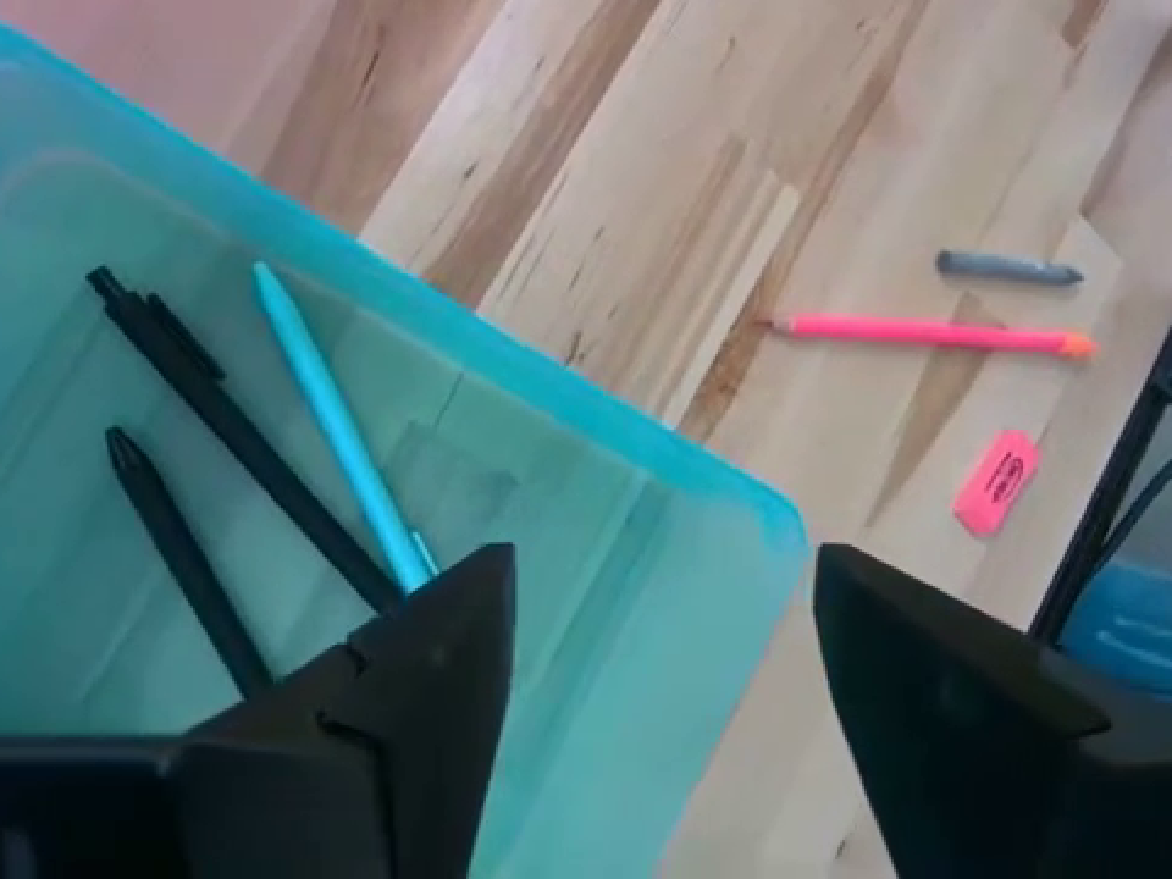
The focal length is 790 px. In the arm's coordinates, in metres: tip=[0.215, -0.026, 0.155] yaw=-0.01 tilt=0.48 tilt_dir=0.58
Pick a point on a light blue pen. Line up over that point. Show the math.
Light blue pen: at (399, 540)
Where the gripper would land: (438, 462)
Error right in the picture: about -0.015 m
Error up in the picture: about -0.025 m
Picture right, in the arm's axes = (cos(yaw), sin(yaw)) = (cos(-0.01), sin(-0.01)) = (1.000, -0.010)
Picture up, in the arm's axes = (-sin(yaw), cos(yaw)) = (0.010, 1.000)
Move = error right * picture right + error up * picture up = -0.015 * (1.000, -0.010) + (-0.025) * (0.010, 1.000) = (-0.015, -0.025) m
Target = tip + move = (0.215, -0.026) + (-0.015, -0.025) = (0.200, -0.051) m
Distance to move = sqrt((-0.015)^2 + (-0.025)^2) = 0.029 m
Lined up before the move (within 0.02 m)? 0.029 >= 0.02, so no
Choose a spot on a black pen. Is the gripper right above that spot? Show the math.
Black pen: at (145, 318)
Where the gripper would land: (438, 462)
Error right in the picture: about -0.084 m
Error up in the picture: about 0.046 m
Picture right, in the arm's axes = (cos(yaw), sin(yaw)) = (cos(-0.01), sin(-0.01)) = (1.000, -0.010)
Picture up, in the arm's axes = (-sin(yaw), cos(yaw)) = (0.010, 1.000)
Move = error right * picture right + error up * picture up = -0.084 * (1.000, -0.010) + 0.046 * (0.010, 1.000) = (-0.084, 0.047) m
Target = tip + move = (0.215, -0.026) + (-0.084, 0.047) = (0.131, 0.021) m
Distance to move = sqrt((-0.084)^2 + 0.047^2) = 0.096 m
Lined up (within 0.02 m)? 0.096 >= 0.02, so no
